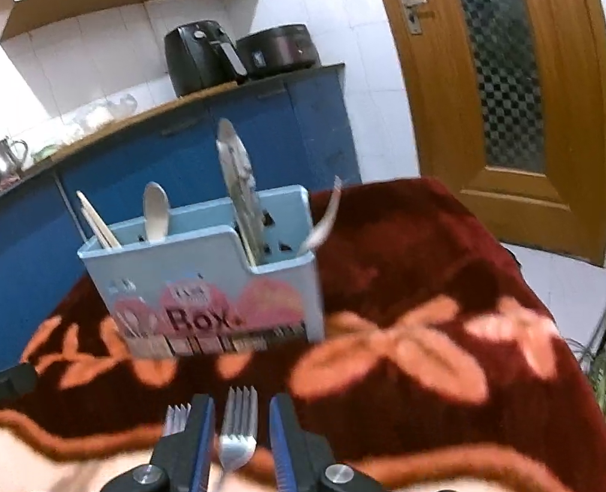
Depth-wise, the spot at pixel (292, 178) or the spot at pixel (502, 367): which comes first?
The spot at pixel (502, 367).
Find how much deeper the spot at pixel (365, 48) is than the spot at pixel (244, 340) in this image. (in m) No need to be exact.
1.08 meters.
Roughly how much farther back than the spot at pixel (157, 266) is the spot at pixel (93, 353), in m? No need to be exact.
0.09 meters.
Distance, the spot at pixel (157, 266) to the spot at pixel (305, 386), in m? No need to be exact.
0.14 meters.
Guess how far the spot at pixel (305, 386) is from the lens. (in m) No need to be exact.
0.24 meters.
